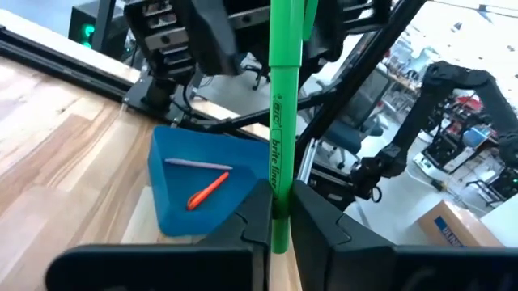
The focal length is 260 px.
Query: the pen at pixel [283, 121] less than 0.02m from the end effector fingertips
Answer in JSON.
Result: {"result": false}
